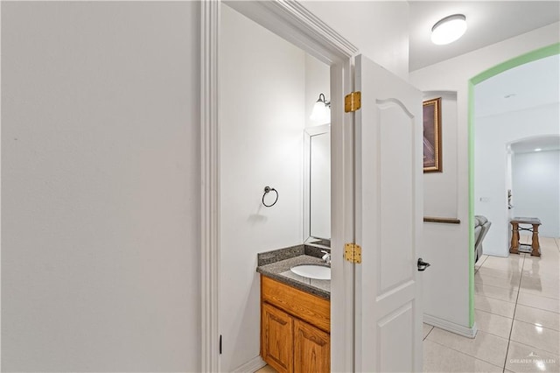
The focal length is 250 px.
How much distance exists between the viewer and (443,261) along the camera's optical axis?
2641 mm

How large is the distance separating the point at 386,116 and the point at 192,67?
1.02 metres

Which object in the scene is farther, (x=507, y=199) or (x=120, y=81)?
(x=507, y=199)

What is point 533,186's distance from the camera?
764 centimetres

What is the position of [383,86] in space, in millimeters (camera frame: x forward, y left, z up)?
(1332, -549, 530)

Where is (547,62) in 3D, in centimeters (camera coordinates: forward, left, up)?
(310, -329, 152)

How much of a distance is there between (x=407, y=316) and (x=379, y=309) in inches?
14.3

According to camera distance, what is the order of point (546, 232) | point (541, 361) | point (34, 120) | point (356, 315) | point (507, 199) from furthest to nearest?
point (546, 232), point (507, 199), point (541, 361), point (356, 315), point (34, 120)

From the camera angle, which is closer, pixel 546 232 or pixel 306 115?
pixel 306 115

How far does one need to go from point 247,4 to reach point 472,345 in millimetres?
3175

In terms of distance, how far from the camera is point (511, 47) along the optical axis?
2.22m

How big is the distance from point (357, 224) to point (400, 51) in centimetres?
129

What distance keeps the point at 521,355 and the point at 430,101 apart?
2502mm

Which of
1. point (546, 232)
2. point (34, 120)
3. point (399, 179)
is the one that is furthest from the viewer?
point (546, 232)

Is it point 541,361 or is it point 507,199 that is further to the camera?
point 507,199

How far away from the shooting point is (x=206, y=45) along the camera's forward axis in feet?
2.47

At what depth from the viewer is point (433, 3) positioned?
1.78 metres

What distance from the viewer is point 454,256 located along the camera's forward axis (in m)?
2.56

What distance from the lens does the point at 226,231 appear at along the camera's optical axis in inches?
75.7

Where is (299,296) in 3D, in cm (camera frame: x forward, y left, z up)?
(173, -14, -75)

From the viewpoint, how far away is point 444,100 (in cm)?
270

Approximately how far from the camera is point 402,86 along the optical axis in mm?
1486

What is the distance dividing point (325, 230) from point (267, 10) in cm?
189
